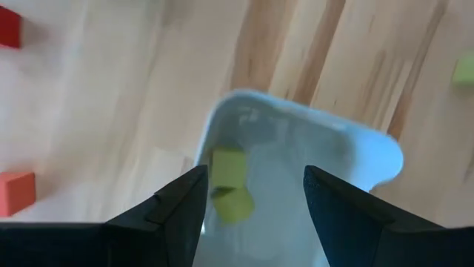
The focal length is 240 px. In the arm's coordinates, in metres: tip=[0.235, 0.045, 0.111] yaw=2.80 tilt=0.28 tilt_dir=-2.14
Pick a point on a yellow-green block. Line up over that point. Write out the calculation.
Yellow-green block: at (227, 164)
Spot straight below the gripper: (242, 146)
Gap right in the image ~ -0.013 m
Gap up in the image ~ -0.013 m
Image right, in the arm's axes = (cos(yaw), sin(yaw)) = (cos(2.80), sin(2.80)) = (-0.942, 0.335)
Image up, in the arm's axes = (-sin(yaw), cos(yaw)) = (-0.335, -0.942)
Move = gap right * image right + gap up * image up = -0.013 * (-0.942, 0.335) + (-0.013) * (-0.335, -0.942) = (0.017, 0.008) m
Target = tip + move = (0.235, 0.045) + (0.017, 0.008) = (0.252, 0.053) m
Distance to move = sqrt(0.017**2 + 0.008**2) = 0.019 m
Already lined up (within 0.02 m)? 0.019 < 0.02, so yes
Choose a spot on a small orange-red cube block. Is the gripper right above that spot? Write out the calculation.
Small orange-red cube block: at (17, 182)
Spot straight below the gripper: (242, 146)
Gap right in the image ~ -0.196 m
Gap up in the image ~ -0.028 m
Image right, in the arm's axes = (cos(yaw), sin(yaw)) = (cos(2.80), sin(2.80)) = (-0.942, 0.335)
Image up, in the arm's axes = (-sin(yaw), cos(yaw)) = (-0.335, -0.942)
Move = gap right * image right + gap up * image up = -0.196 * (-0.942, 0.335) + (-0.028) * (-0.335, -0.942) = (0.194, -0.039) m
Target = tip + move = (0.235, 0.045) + (0.194, -0.039) = (0.429, 0.006) m
Distance to move = sqrt(0.194**2 + (-0.039)**2) = 0.198 m
Lined up (within 0.02 m)? 0.198 >= 0.02, so no
